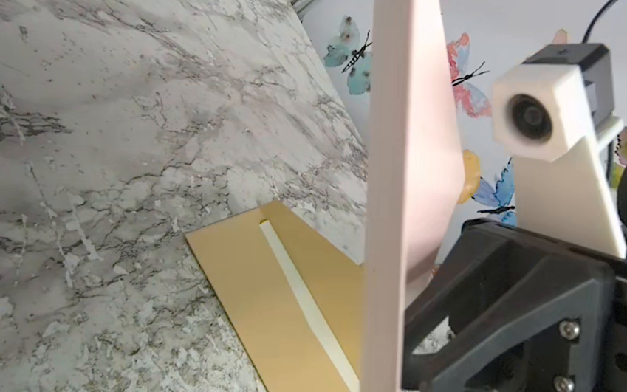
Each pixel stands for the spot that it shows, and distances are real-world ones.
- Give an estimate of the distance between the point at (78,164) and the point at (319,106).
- About 46.3 cm
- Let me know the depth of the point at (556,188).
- About 17.9 cm
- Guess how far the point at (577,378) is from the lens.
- About 16.0 cm
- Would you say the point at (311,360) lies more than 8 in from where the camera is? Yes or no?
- Yes
